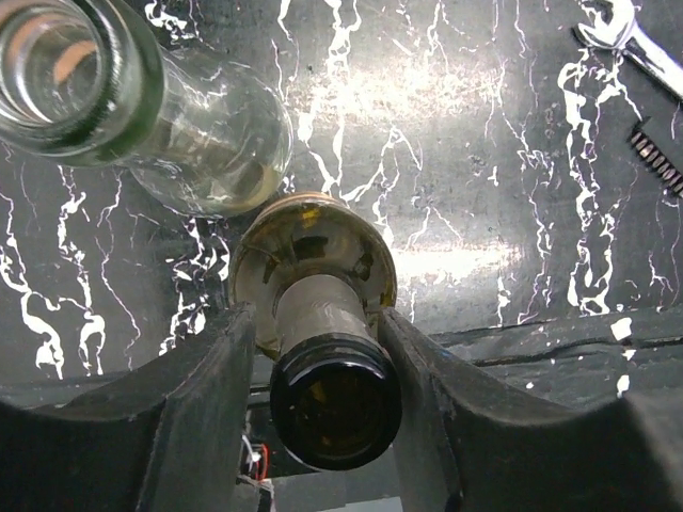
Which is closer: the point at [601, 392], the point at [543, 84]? The point at [543, 84].
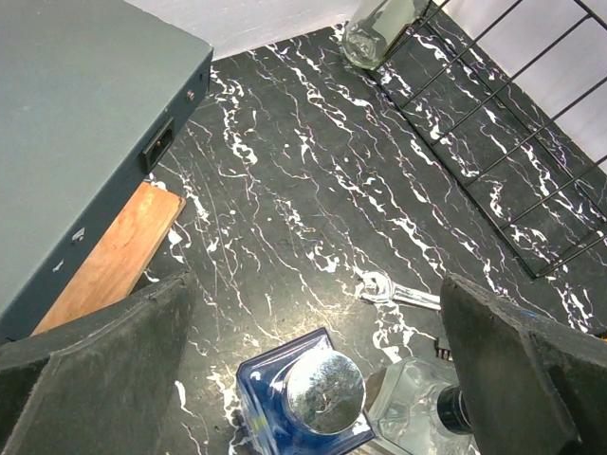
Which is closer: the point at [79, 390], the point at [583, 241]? The point at [79, 390].
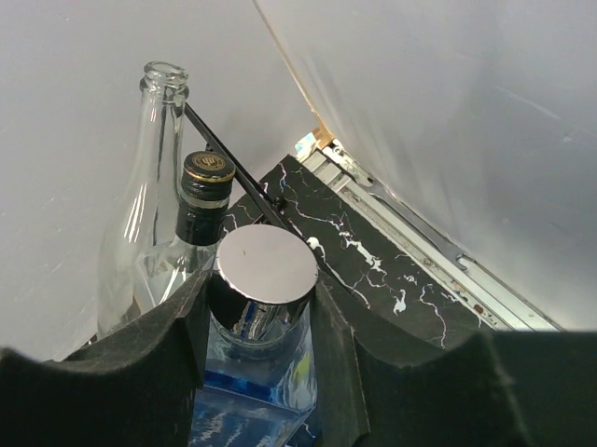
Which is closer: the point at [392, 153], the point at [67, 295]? The point at [392, 153].
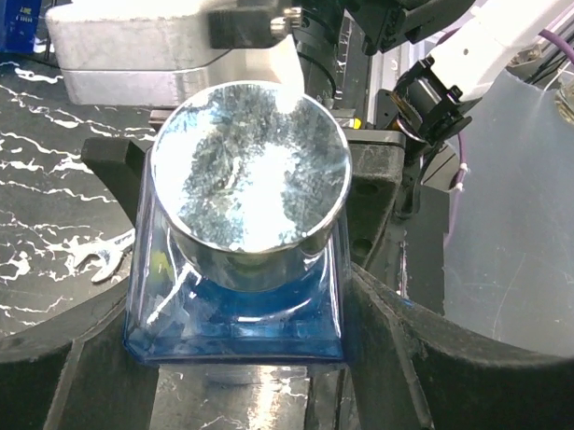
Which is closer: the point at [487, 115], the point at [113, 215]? The point at [113, 215].
